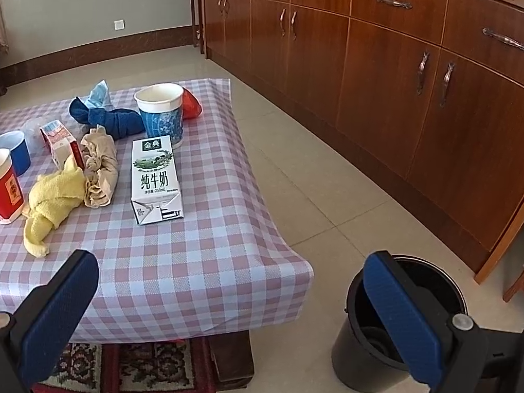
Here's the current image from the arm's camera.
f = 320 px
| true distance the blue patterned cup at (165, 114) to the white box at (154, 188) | 5.3 inches |
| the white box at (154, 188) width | 2.1 inches |
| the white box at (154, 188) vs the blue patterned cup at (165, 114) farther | the blue patterned cup |
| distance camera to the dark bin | 16.4 inches |
